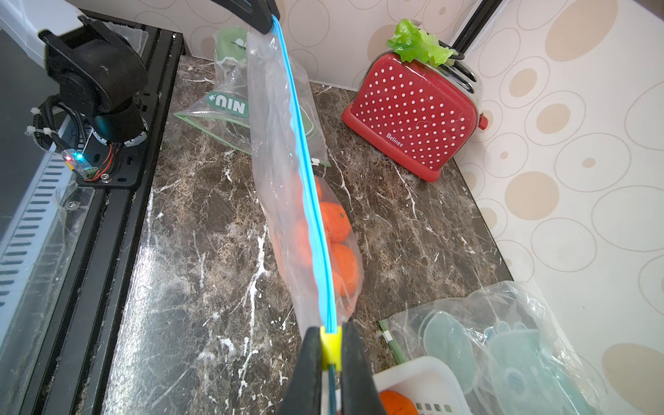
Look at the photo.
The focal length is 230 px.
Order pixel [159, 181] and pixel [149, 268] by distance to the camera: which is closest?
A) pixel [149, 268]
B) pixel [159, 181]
A

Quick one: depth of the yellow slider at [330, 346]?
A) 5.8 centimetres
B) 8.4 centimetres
B

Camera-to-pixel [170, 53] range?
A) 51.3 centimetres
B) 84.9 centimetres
A

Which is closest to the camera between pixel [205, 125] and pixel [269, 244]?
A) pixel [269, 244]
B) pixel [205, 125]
A

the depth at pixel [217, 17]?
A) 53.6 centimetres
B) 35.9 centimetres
A

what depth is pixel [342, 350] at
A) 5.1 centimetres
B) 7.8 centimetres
B

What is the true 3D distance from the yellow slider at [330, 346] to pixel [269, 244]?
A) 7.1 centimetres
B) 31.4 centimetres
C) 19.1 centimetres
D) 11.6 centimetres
B

